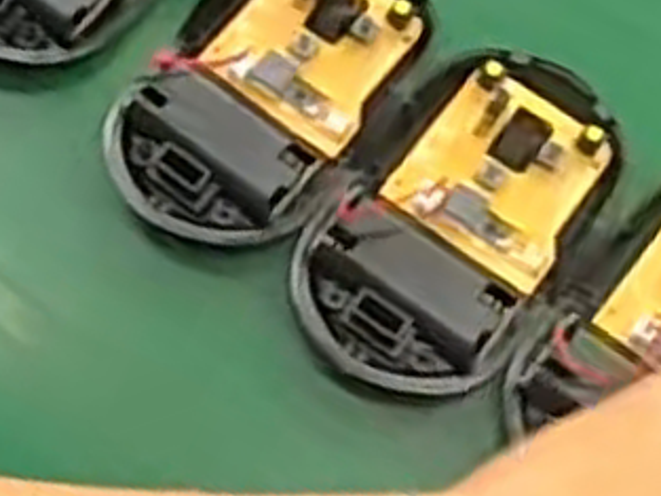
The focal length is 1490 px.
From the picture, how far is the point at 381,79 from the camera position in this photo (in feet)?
1.28

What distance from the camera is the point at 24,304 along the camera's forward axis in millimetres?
378

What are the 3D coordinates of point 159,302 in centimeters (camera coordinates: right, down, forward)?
(-4.4, 1.4, 37.9)

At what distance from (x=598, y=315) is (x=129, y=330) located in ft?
0.38

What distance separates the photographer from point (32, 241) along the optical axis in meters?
0.38

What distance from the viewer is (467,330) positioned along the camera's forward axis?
357 millimetres

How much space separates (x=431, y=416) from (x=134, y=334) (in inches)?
3.07

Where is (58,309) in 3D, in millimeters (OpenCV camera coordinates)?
(-70, 16, 378)

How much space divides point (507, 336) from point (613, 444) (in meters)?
0.06

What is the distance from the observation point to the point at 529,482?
30.4 centimetres

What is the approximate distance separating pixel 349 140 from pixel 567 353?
3.02 inches

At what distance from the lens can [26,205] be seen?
0.38 m

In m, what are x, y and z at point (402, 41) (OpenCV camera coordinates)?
(0.019, -0.055, 0.393)

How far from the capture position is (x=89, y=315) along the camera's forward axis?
37.8cm

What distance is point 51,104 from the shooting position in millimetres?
393

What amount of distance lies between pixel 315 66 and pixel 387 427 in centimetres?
9.5

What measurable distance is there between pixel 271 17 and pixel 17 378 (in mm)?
115

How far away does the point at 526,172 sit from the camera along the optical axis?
37.9cm
